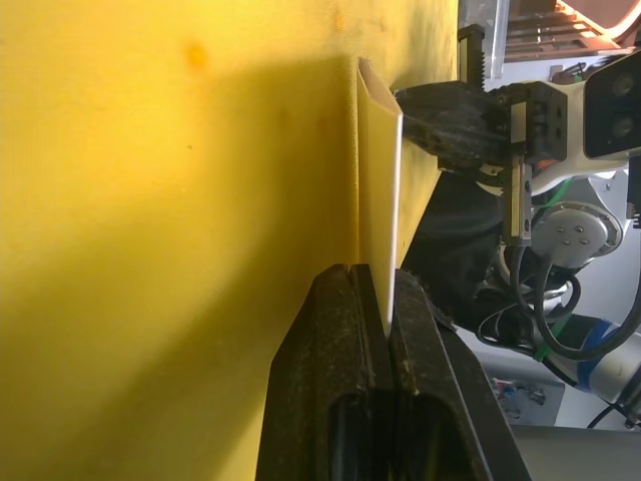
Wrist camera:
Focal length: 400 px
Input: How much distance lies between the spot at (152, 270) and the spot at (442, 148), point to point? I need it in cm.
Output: 14
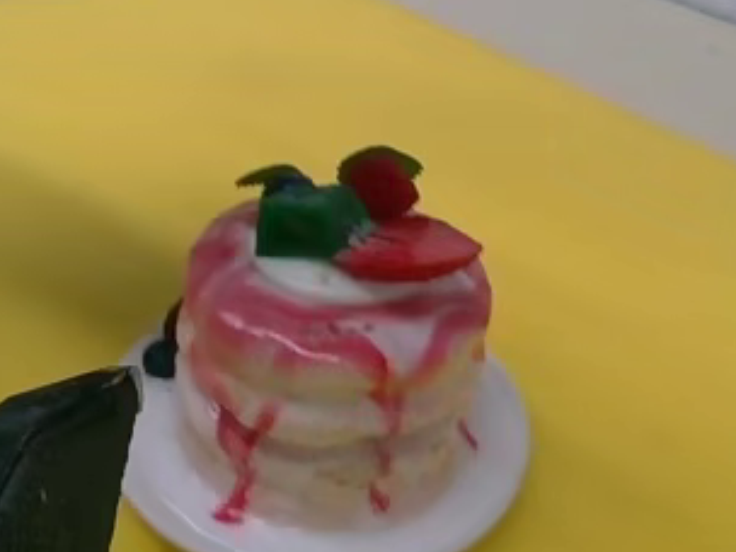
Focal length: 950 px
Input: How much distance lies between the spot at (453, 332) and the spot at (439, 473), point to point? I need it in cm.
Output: 4
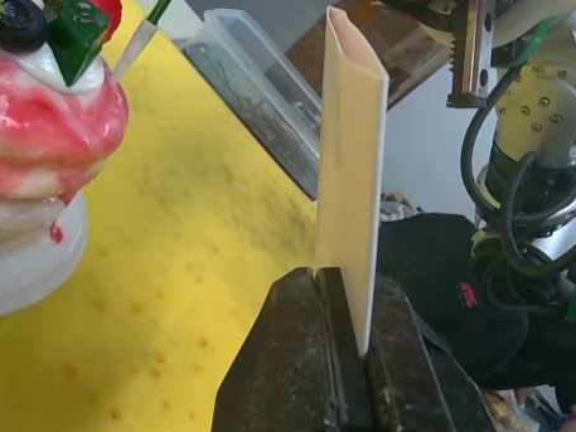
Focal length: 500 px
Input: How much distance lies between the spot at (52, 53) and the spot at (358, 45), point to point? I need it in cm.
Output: 10
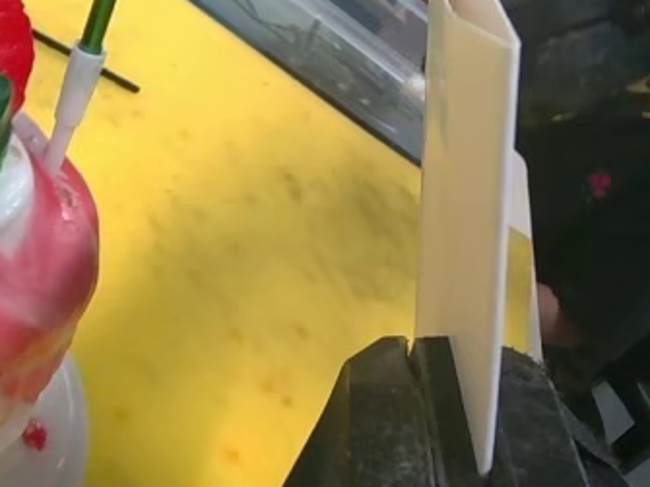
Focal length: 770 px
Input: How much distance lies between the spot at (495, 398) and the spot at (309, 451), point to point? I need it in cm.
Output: 2
